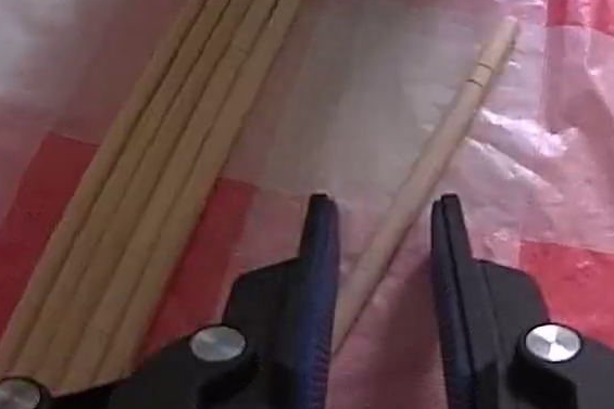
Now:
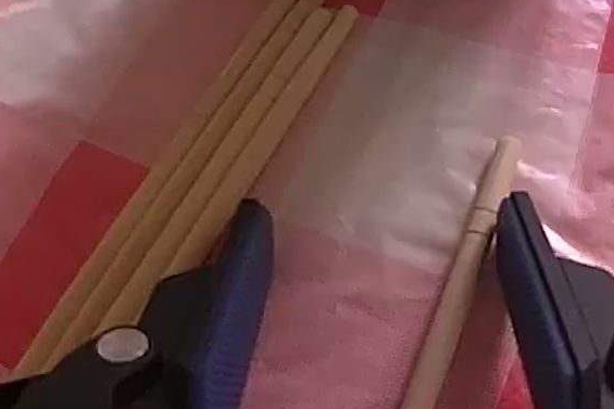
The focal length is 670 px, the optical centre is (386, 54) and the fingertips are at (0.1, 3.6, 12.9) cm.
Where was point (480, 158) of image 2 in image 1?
[449, 111]
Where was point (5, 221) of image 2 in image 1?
out of view
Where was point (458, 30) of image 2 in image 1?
out of view
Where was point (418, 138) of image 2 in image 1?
[387, 97]
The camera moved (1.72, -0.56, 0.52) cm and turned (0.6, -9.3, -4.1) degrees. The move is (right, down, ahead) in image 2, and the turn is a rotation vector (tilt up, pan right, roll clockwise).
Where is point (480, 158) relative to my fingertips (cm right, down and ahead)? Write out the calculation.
Same point in image 1: (449, 111)
Lens distortion: small
With the camera's turn undone = (449, 111) rotated by (-0.6, 9.3, 4.1) degrees = (557, 128)
Disparity in x = 557 - 480 = 77 px
Pixels from centre = 557 - 386 = 171 px
Depth = (focal length * move right - pixels from centre * move ahead) / disparity = (670 * 1.72 - 171 * 0.52) / 77 = (1152.4 - 88.92) / 77 = 1063.48 / 77 = 13.8 cm
Right of the camera = (x - centre x) * depth / focal length = (480 - 386) * 13.8 / 670 = 1.9 cm
Down from the camera = (y - centre y) * depth / focal length = (158 - 54) * 13.8 / 670 = 2.1 cm
From the fingertips = (right, down, depth) - fingertips = (1.9, 2.1, 13.8) - (0.1, 3.6, 12.9) = (1.8, -1.5, 0.9) cm
Would the fingertips close on that exact spot? maybe
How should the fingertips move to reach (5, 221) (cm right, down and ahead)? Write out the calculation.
Same point in image 1: out of view, so can't triangulate
Depth by eye ~ 13.5 cm
Right of the camera ~ -8.9 cm
Down from the camera ~ 3.9 cm
From the fingertips = (right, down, depth) - fingertips = (-8.9, 3.9, 13.5) - (0.1, 3.6, 12.9) = (-9.0, 0.3, 0.6) cm
Would the fingertips close on that exact spot? no
